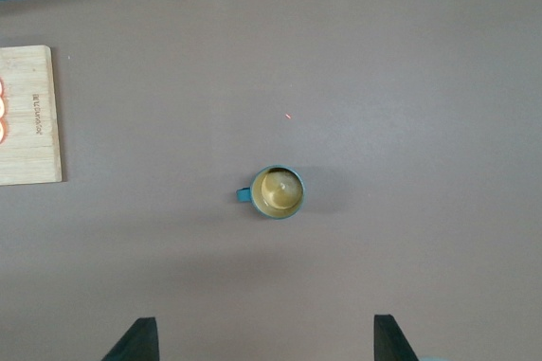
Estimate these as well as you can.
is the cup less than 7 centimetres across Answer: No.
To place the cup at the cutting board near x=26, y=158, which direction across the image would it travel, left or right? Answer: left
The handle is the target. Which way does the cutting board near x=26, y=158 have to move in the image to reach it, right or left? Answer: right
